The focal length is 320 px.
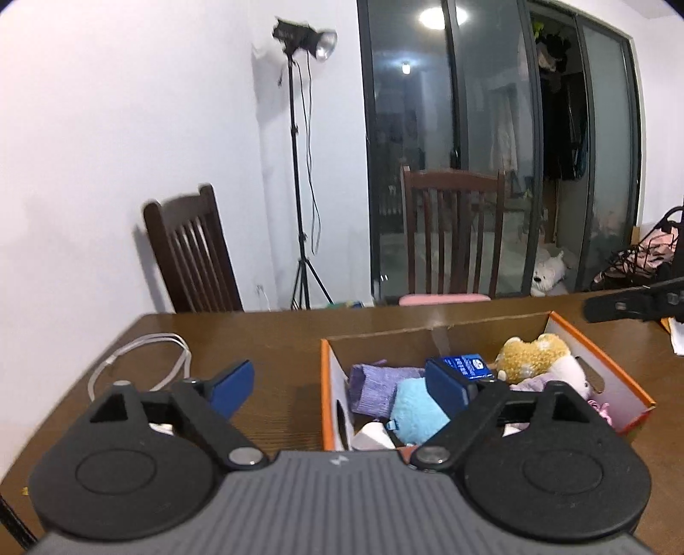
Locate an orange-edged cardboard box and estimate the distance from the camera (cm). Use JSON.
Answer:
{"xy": [599, 363], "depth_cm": 28.2}

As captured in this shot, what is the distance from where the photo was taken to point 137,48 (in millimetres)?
480

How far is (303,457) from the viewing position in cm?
5.8

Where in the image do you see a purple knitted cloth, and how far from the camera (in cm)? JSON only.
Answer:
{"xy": [376, 384], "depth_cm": 32.6}

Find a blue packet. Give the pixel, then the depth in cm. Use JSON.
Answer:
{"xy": [468, 365], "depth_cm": 36.3}

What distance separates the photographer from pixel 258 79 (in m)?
1.464

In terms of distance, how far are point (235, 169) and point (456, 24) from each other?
1.629 metres

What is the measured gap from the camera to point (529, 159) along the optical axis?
1.747m

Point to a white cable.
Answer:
(141, 359)

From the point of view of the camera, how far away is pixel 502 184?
1.034 meters

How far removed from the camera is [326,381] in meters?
0.301

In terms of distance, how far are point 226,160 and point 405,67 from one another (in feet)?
4.069

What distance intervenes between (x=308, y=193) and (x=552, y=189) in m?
2.827

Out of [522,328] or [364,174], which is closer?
[522,328]

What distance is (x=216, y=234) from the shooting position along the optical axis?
3.132 ft

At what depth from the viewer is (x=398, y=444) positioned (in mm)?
285

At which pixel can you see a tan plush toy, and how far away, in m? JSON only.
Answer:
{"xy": [530, 354], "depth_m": 0.339}

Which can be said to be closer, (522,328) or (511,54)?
(522,328)

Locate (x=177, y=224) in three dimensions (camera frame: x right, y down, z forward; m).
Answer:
(-0.401, -0.150, 0.708)

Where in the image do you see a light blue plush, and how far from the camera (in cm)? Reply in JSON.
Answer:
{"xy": [415, 410], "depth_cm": 28.9}

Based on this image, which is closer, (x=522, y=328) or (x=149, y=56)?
(x=522, y=328)

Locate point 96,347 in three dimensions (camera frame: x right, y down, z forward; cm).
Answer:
(-45.0, 11.4, 45.6)

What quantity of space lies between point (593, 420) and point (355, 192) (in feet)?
5.925
